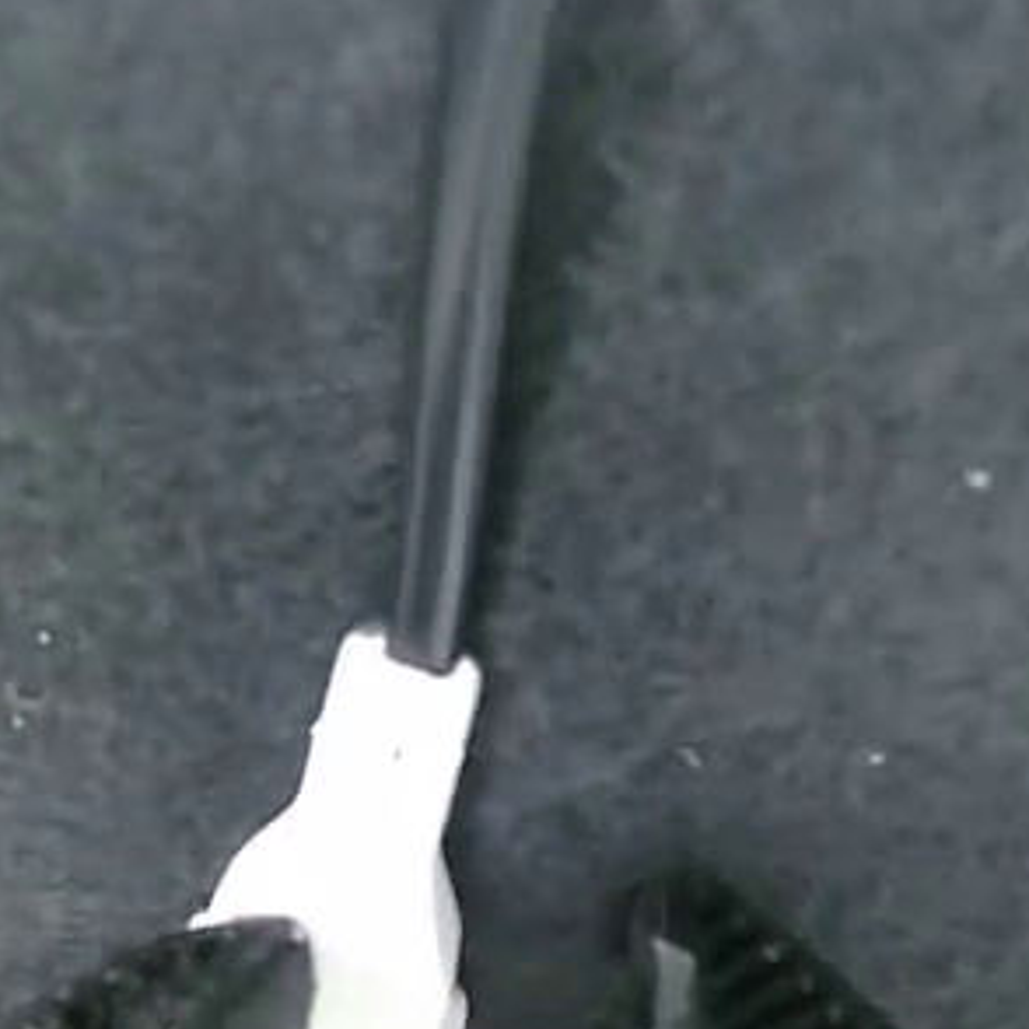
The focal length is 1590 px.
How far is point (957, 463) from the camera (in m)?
0.09
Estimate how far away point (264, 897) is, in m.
0.13
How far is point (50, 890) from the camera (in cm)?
13.4
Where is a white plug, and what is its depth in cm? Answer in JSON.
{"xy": [344, 862], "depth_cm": 12.2}
